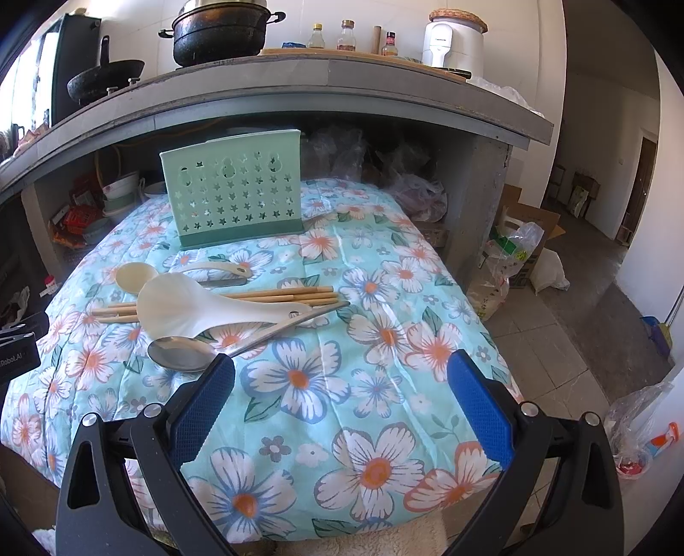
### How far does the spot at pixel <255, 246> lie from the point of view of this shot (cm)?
31.3 cm

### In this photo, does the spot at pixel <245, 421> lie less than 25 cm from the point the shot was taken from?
Yes

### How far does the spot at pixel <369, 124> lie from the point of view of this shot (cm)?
74.8 cm

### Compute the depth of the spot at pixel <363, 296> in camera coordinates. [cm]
26.6 cm

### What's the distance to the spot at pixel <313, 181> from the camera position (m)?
0.557 m

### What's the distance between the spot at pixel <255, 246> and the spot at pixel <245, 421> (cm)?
21.7 cm

